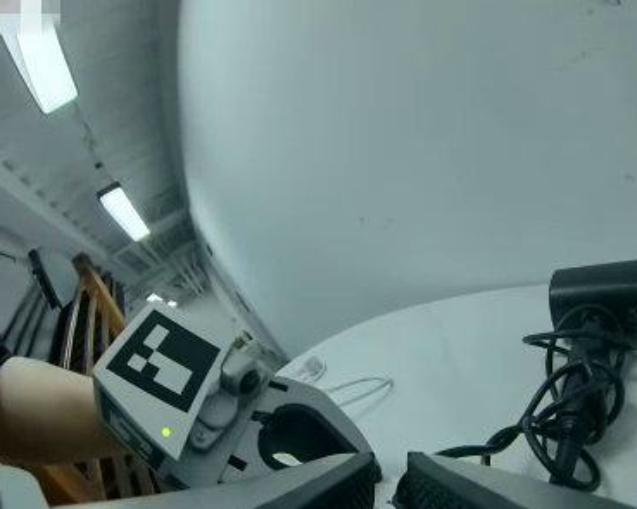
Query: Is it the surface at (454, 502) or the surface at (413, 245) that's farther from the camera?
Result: The surface at (413, 245) is deeper.
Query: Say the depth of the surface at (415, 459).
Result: Its depth is about 7 centimeters.
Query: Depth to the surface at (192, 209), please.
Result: The camera is 286 centimeters from the surface at (192, 209).
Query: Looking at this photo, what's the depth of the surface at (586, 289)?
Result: I'd estimate 15 centimeters.
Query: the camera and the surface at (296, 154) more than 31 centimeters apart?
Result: yes
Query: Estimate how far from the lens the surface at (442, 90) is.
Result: The surface at (442, 90) sits about 33 centimeters away.
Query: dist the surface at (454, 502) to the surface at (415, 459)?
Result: ~3 centimeters
